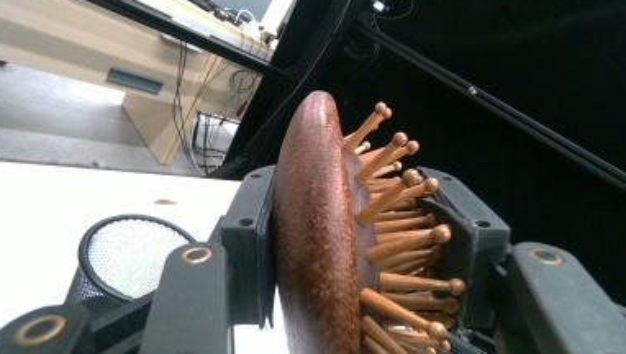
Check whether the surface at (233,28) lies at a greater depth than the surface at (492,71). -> Yes.
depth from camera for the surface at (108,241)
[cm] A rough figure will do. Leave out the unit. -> 25
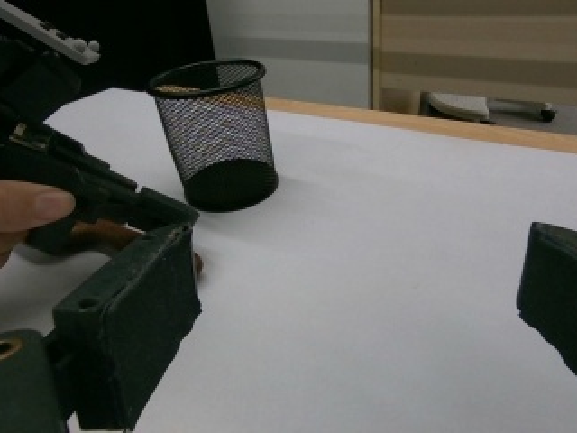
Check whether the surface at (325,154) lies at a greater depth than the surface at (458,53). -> No.
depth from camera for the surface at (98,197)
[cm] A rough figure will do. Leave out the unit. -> 23
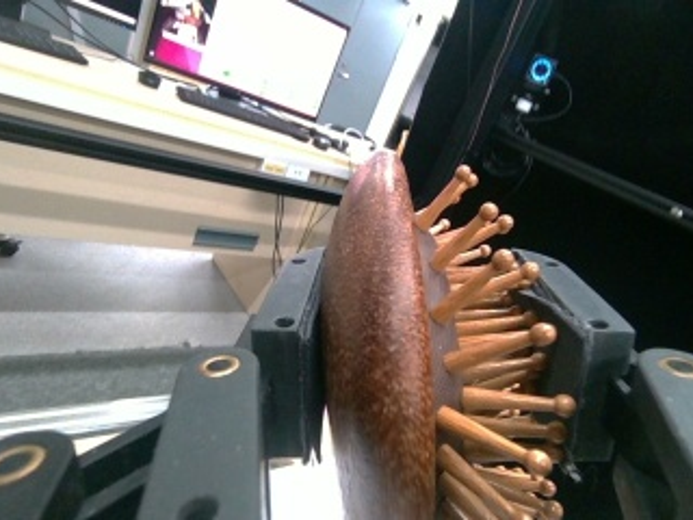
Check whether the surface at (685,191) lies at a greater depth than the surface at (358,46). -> No.
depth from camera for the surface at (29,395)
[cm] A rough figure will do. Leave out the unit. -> 121
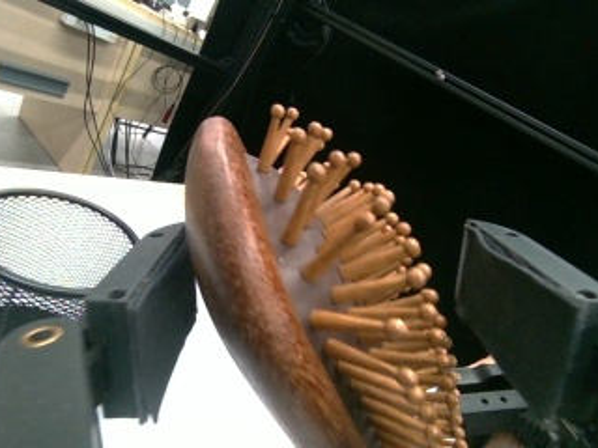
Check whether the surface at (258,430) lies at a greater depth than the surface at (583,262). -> No.
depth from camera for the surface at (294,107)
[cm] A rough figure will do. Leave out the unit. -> 151
